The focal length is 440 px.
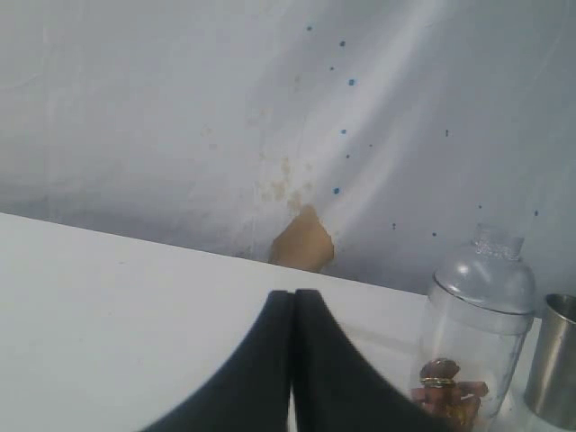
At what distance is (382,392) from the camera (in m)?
0.071

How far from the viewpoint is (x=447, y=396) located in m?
0.376

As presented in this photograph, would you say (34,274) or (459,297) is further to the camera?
(34,274)

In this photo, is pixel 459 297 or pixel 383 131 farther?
pixel 383 131

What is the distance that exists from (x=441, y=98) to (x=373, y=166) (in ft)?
0.527

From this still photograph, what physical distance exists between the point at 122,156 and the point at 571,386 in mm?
746

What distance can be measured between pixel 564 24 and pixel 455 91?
0.619 ft

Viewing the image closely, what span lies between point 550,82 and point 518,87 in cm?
4.9

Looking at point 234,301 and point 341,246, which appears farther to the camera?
point 341,246

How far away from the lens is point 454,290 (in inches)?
14.32

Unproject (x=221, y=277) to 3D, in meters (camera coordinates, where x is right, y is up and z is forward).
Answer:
(-0.100, -0.126, 0.685)

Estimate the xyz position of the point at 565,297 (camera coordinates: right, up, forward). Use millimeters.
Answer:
(334, -121, 535)

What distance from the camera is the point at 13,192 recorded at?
2.800 ft

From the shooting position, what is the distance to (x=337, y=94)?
76.4 cm

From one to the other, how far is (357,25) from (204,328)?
1.735 ft

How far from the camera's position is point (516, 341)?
36.3 centimetres

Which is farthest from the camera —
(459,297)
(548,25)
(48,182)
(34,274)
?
(48,182)

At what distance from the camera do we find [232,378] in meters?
0.074

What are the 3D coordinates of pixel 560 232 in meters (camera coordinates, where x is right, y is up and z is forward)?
(0.491, -0.066, 0.802)

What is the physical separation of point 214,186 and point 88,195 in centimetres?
24.2

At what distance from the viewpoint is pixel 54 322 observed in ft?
1.660

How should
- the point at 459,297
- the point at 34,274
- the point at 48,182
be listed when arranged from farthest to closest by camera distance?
the point at 48,182 > the point at 34,274 > the point at 459,297

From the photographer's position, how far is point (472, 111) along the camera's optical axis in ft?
2.485
